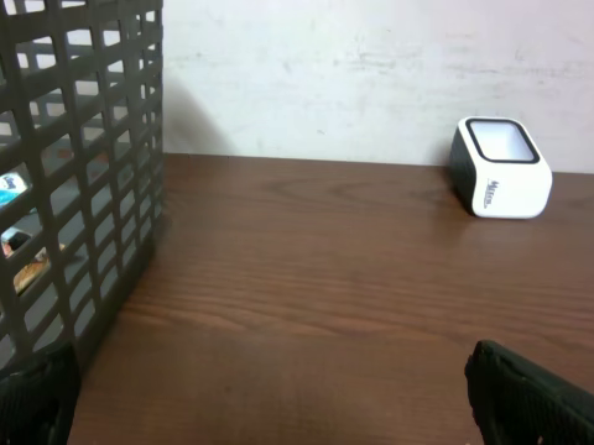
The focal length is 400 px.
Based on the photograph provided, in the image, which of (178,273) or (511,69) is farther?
(511,69)

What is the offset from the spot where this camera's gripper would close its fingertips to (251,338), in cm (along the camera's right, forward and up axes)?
(-2.8, 21.5, -5.6)

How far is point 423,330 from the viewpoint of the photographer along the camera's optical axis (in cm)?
33.1

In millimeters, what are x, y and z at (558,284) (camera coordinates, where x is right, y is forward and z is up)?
(247, 394, -59)

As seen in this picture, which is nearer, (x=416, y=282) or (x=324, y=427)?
(x=324, y=427)

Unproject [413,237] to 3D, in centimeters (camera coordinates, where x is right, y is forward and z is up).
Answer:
(12.6, 44.7, -1.7)

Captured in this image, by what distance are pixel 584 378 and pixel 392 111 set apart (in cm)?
39.9

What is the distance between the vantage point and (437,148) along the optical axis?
0.615m

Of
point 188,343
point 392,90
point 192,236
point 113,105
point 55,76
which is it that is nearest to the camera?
point 55,76

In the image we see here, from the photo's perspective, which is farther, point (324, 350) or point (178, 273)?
point (178, 273)

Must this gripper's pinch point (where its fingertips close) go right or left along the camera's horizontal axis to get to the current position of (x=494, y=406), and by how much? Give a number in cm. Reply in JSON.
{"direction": "right", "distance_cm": 4.8}

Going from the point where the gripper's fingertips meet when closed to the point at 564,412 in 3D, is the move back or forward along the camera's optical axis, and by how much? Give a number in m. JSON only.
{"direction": "back", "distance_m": 0.028}

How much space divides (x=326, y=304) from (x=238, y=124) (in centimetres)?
34.6

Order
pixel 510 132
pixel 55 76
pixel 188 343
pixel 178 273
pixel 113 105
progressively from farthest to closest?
pixel 510 132
pixel 178 273
pixel 188 343
pixel 113 105
pixel 55 76

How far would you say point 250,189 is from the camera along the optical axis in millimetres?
522

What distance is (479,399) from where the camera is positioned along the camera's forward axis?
0.092 m

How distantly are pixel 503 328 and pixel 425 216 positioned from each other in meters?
0.178

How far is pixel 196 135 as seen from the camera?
60.1 centimetres

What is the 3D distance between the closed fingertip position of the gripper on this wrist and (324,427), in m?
0.186

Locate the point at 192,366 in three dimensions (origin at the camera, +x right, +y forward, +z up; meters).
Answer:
(-0.075, 0.283, -0.104)

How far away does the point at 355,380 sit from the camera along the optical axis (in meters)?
0.285

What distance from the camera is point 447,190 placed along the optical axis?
0.552 meters

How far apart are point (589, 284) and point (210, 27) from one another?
521mm

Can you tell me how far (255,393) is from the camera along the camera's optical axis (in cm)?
26.9

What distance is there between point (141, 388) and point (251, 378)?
0.075m

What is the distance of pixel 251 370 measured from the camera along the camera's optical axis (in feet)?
0.937

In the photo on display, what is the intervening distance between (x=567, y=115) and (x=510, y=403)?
0.641 metres
